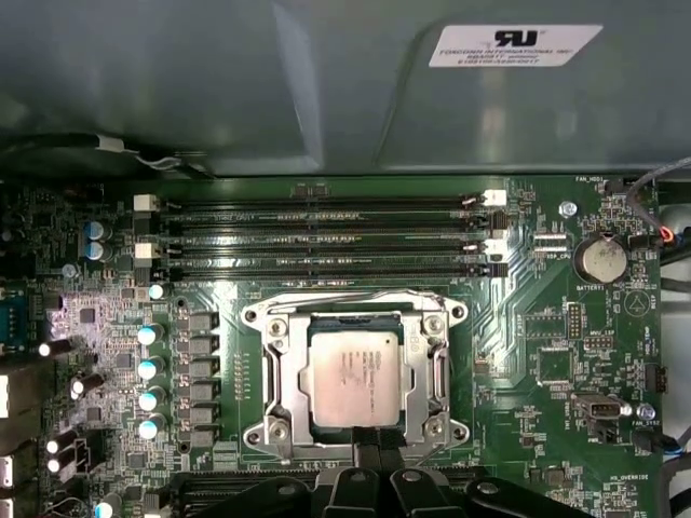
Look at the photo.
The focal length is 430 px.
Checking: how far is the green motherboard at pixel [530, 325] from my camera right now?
Depth: 19.7 cm.
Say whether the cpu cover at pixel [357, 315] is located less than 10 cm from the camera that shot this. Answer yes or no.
No
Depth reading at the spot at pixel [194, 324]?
Roughly 18.7 cm.
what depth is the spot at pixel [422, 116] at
Looks like 12.5 cm.
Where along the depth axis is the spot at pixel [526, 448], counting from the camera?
I'd say 19.6 cm.
